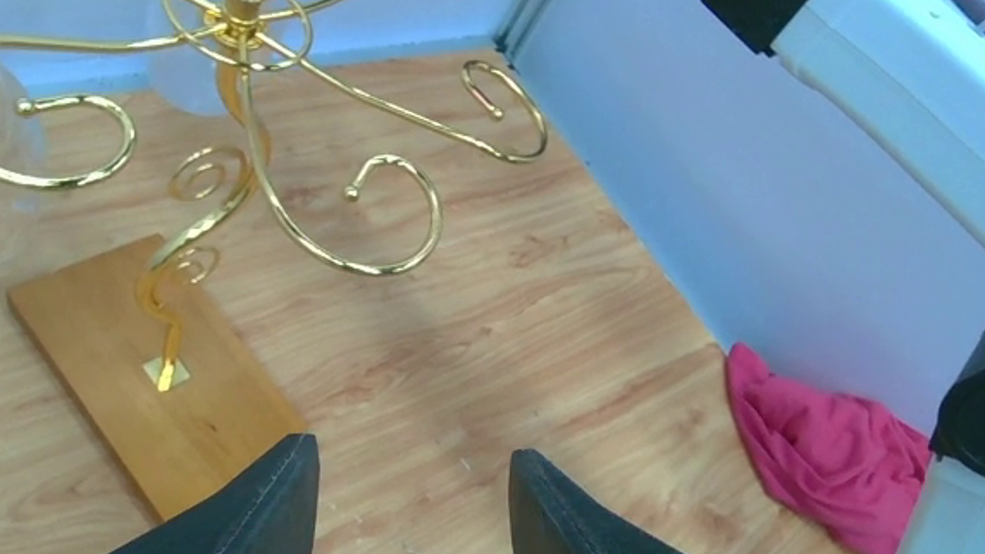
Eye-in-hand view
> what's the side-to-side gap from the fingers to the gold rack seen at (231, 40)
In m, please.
left 0.072 metres
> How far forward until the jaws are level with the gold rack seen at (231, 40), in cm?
19.3 centimetres
